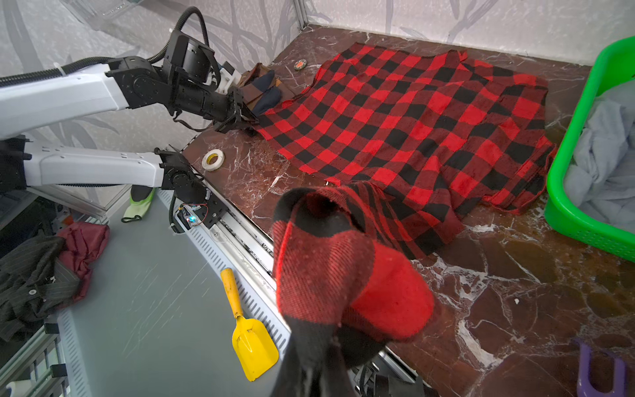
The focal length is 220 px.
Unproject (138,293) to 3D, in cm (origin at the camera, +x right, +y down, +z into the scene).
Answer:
(-42.4, 21.6, 55.2)

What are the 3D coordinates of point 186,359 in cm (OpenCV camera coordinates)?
(-24.5, 29.7, 44.6)

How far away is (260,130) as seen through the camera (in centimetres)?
65.1

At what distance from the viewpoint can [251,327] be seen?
0.411m

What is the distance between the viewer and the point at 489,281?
14.45 inches

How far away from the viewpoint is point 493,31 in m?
0.585

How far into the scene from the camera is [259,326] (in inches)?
16.33

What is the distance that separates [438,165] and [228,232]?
0.501 metres

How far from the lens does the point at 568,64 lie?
50.5 cm

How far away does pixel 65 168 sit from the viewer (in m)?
0.385

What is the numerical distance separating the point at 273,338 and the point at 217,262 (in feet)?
0.699

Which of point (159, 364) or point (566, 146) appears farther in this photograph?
point (159, 364)

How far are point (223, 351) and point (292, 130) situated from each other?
524mm

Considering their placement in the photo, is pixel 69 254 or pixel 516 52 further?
pixel 69 254

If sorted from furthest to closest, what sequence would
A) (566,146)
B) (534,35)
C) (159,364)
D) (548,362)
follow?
(534,35) → (159,364) → (566,146) → (548,362)

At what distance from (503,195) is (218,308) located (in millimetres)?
598

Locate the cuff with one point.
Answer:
(344, 275)

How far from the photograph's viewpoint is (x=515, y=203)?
1.314ft
